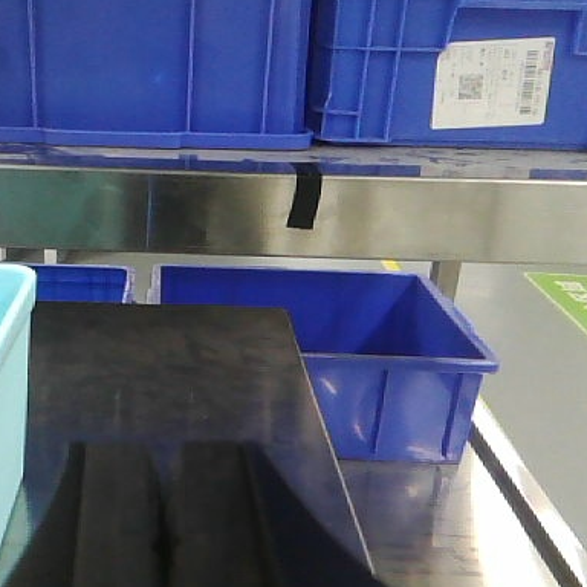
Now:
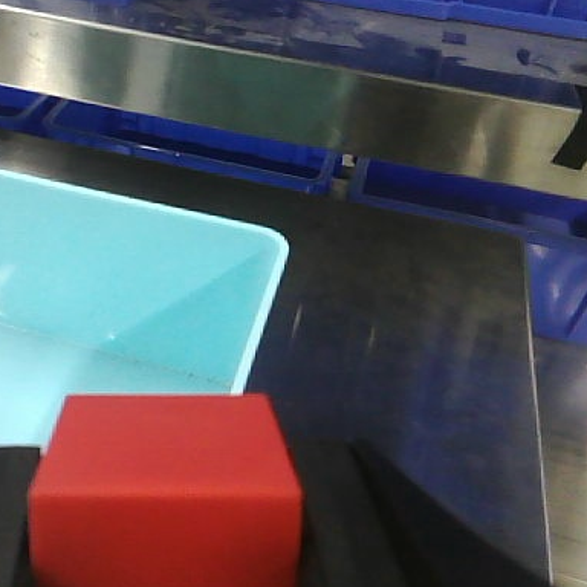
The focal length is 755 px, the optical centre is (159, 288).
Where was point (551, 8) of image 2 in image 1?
[262, 129]
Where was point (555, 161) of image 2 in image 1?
[289, 224]
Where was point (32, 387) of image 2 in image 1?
out of view
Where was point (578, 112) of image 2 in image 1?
[294, 176]
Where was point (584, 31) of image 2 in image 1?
[295, 143]
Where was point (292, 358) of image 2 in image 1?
[79, 431]
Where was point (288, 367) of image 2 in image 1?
[74, 440]
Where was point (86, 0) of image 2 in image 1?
out of view
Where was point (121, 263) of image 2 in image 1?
out of view
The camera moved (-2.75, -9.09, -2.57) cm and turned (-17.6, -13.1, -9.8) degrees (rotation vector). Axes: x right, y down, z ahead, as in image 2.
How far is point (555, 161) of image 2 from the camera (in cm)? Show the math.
Match in image 1: (289, 224)
Lens distortion: small
With the camera's turn undone = (289, 224) rotated by (17.6, 13.1, 9.8) degrees = (528, 6)
Shift in y = 6 - 161 = -155 px
Pixels from centre = 6 - 288 = -282 px
Depth = (focal length × move down - pixels from centre × move ahead) / shift = (755 × (-9.09) - (-282) × (-2.57)) / (-155) = (-6862.95 - 724.74) / (-155) = -7587.69 / (-155) = 49.0 cm
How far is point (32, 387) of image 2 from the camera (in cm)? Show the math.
Match in image 1: out of view, so can't triangulate
Depth by eye ≈ 40.3 cm
